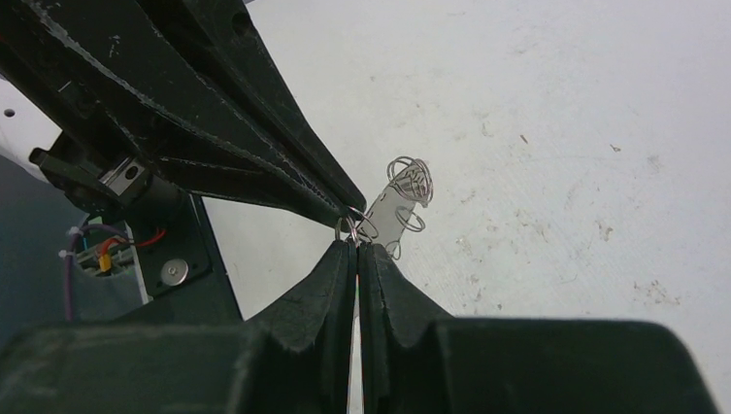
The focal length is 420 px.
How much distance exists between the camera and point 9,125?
1.074 ft

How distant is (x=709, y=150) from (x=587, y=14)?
0.217 meters

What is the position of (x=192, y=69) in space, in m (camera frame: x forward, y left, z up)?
(0.122, 0.051, 0.040)

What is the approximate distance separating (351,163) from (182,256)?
20.4 centimetres

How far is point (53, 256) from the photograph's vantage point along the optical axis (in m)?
0.467

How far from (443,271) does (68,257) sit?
40.2 centimetres

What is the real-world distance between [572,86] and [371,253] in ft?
1.457

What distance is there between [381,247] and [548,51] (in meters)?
0.469

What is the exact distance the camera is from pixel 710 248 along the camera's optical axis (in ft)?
1.259

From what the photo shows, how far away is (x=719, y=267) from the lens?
376 mm

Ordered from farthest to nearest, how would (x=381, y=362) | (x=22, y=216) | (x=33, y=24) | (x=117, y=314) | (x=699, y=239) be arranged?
1. (x=22, y=216)
2. (x=117, y=314)
3. (x=699, y=239)
4. (x=33, y=24)
5. (x=381, y=362)

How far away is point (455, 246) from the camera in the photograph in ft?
1.362

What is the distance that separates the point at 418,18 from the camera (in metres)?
0.546

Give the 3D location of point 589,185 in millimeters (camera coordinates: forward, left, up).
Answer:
(424, -227, 22)

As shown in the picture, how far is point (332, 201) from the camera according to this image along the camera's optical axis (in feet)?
0.514

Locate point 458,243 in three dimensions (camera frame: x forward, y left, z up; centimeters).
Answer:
(41.6, -9.2, -3.6)

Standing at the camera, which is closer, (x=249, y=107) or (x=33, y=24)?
(x=33, y=24)

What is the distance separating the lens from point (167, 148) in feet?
0.502

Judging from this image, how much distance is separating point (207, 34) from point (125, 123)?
0.042m

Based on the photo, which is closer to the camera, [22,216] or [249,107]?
[249,107]

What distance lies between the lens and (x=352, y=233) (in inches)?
6.16

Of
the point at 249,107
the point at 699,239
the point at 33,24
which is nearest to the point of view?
the point at 33,24

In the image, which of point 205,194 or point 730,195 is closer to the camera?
point 205,194
